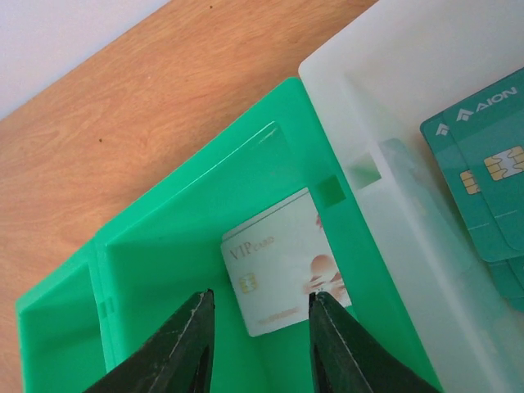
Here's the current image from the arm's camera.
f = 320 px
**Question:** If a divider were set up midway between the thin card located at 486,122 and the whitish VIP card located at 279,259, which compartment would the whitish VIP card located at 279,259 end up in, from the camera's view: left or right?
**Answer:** left

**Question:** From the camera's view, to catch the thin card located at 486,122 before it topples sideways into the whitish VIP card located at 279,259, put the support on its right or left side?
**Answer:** left

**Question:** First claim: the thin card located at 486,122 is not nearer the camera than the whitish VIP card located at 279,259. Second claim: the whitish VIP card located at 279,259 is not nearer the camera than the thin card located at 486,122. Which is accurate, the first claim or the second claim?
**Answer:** the second claim

